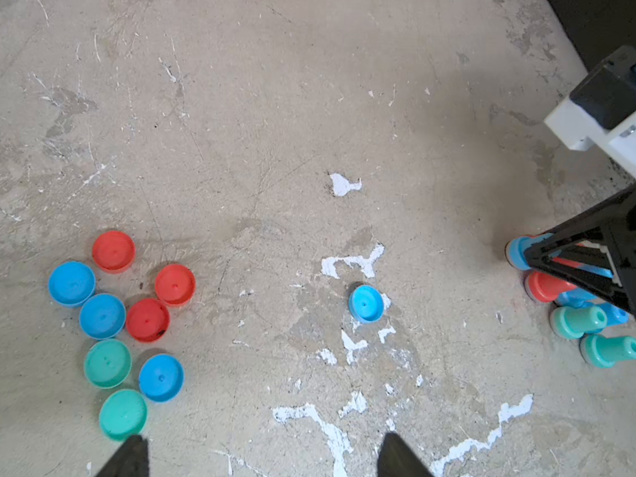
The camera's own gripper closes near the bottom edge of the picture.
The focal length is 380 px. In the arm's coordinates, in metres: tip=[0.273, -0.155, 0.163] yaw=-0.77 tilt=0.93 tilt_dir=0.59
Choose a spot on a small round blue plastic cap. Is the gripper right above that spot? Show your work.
Small round blue plastic cap: pixel (161, 373)
Where the gripper would land: (197, 439)
Offset right in the picture ≈ -0.025 m
Offset up in the picture ≈ 0.034 m
Picture right, in the arm's axes = (cos(yaw), sin(yaw)) = (cos(-0.77), sin(-0.77)) = (0.718, -0.696)
Picture up, in the arm's axes = (-sin(yaw), cos(yaw)) = (0.696, 0.718)
Move = offset right * picture right + offset up * picture up = -0.025 * (0.718, -0.696) + 0.034 * (0.696, 0.718) = (0.006, 0.042) m
Target = tip + move = (0.273, -0.155) + (0.006, 0.042) = (0.279, -0.113) m
Distance to move = sqrt(0.006^2 + 0.042^2) = 0.042 m
Lined up (within 0.02 m)? 0.042 >= 0.02, so no
